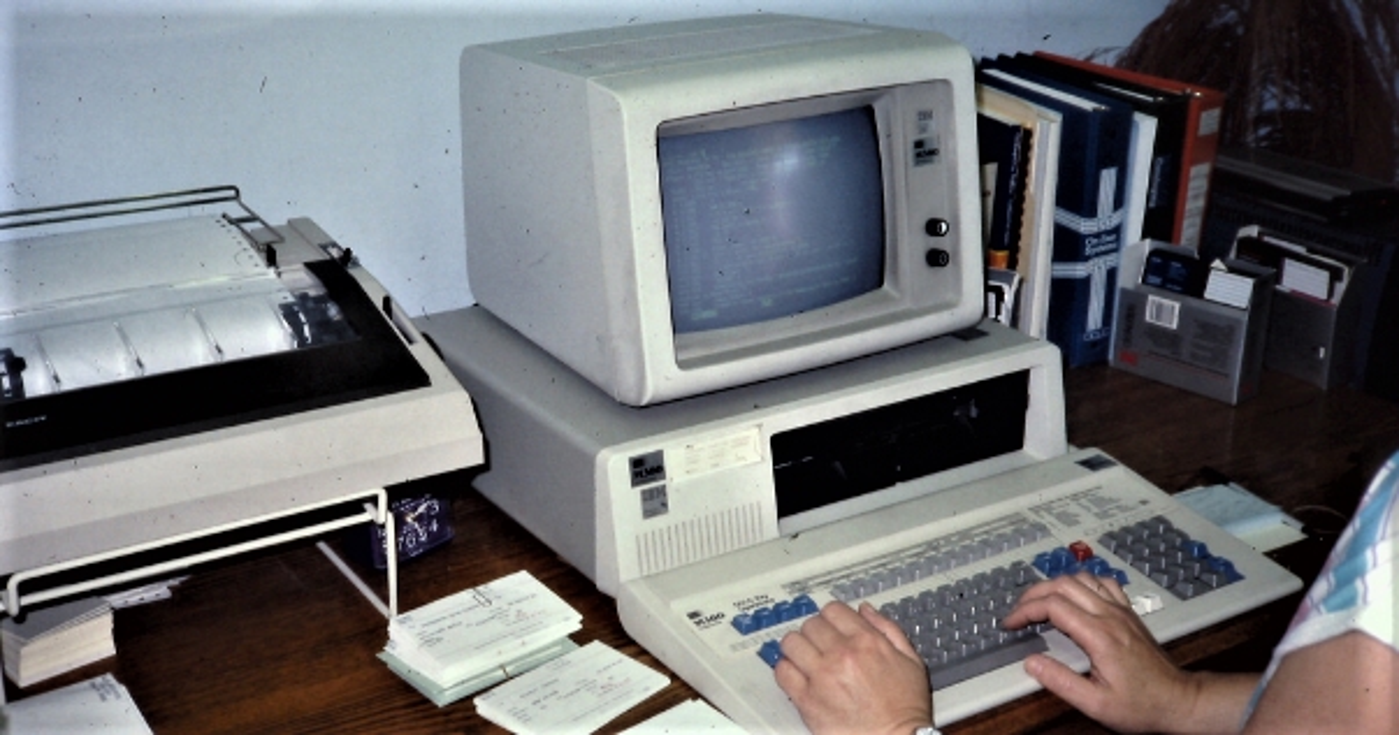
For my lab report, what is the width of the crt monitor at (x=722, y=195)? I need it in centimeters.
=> 41.6 centimeters
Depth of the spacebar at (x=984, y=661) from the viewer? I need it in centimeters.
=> 158.9 centimeters
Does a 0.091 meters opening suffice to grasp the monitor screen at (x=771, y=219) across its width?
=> no
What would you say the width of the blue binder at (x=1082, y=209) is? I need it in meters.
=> 0.068 meters
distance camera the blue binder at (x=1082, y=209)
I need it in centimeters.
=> 212.0 centimeters
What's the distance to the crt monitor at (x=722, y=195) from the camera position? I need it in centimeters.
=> 172.7 centimeters
